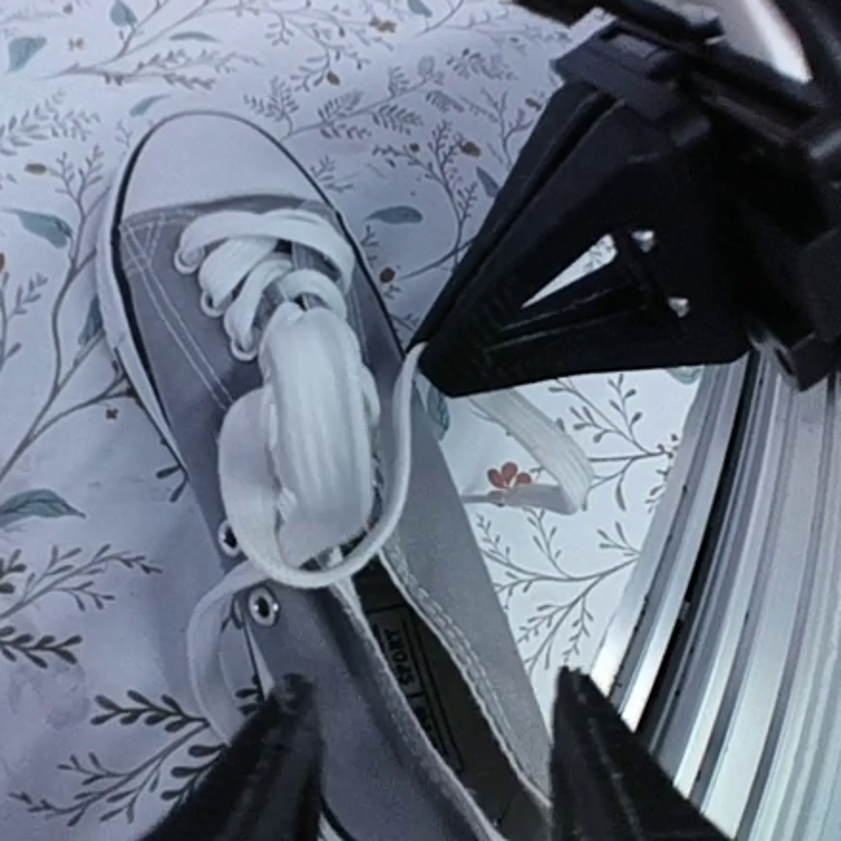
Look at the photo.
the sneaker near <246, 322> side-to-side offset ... 5 centimeters to the left
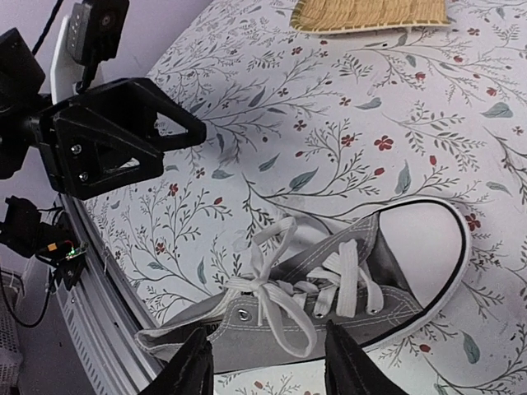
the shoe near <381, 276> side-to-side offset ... 7 centimeters to the right
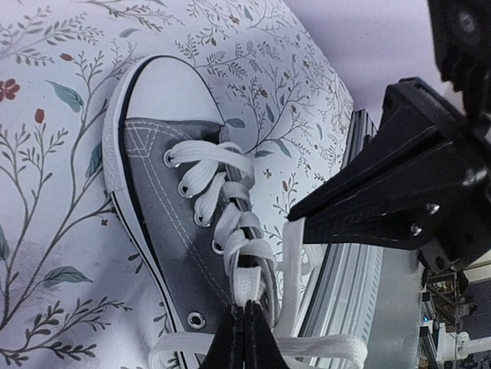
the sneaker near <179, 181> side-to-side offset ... 3 centimeters to the left
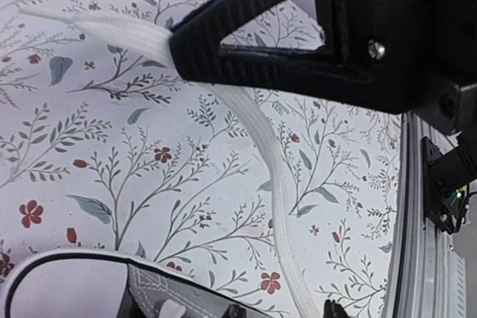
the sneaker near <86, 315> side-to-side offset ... 8 centimeters to the left
